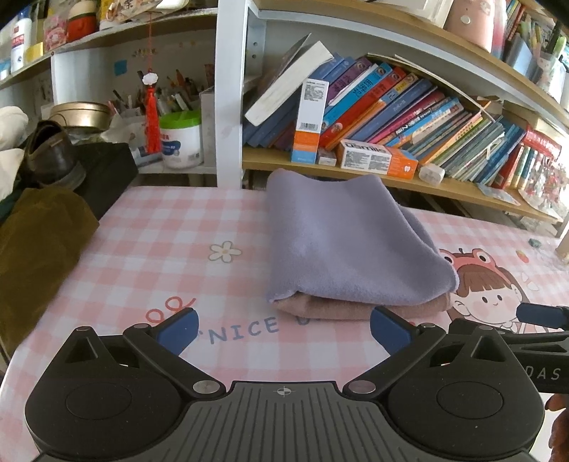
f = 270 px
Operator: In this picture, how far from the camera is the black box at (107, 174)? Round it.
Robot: 14 inches.
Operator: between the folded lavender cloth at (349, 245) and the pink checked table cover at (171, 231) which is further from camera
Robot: The pink checked table cover.
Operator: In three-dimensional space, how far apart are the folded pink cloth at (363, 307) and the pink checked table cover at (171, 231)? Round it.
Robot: 10 inches.
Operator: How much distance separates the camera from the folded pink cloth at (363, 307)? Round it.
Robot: 9 inches.
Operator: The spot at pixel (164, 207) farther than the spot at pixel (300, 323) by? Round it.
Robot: 5 inches.
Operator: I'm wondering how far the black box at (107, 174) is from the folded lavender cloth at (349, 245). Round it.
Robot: 15 inches.
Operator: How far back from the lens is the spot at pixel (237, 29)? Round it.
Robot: 11 inches.
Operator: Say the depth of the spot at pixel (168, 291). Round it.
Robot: 10 inches.
